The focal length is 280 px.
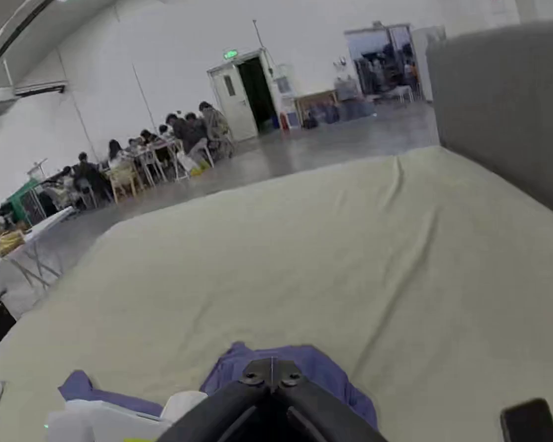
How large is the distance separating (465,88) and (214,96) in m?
6.747

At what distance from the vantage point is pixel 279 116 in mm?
6582

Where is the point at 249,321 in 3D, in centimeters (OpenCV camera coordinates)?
(-5.5, 20.6, 54.8)

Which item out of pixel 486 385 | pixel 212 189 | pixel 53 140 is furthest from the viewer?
pixel 53 140

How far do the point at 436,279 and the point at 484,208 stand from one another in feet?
1.112

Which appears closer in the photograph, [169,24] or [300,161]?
[300,161]

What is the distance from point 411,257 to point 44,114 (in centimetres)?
1071.8

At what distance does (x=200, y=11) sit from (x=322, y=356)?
7.722 meters

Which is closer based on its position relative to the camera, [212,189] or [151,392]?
[151,392]

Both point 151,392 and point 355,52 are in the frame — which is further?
point 355,52

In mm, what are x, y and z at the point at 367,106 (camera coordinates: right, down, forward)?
(1986, -2535, 5681)

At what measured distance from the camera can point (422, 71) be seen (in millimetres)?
5576

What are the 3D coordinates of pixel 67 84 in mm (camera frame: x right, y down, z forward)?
(-6339, -4304, 6428)

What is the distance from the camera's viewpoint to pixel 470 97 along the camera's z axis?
32.17 inches

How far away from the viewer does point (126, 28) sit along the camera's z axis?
574.3 centimetres

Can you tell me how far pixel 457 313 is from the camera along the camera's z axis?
40.5cm

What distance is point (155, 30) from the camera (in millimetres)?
5805

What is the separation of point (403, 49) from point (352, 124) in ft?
9.318

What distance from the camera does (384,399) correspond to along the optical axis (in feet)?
1.055

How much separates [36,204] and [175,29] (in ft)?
20.075

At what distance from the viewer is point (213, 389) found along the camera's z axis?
414 millimetres

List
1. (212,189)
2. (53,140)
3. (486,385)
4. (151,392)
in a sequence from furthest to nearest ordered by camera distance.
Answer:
(53,140)
(212,189)
(151,392)
(486,385)

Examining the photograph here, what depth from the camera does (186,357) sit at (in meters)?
0.497
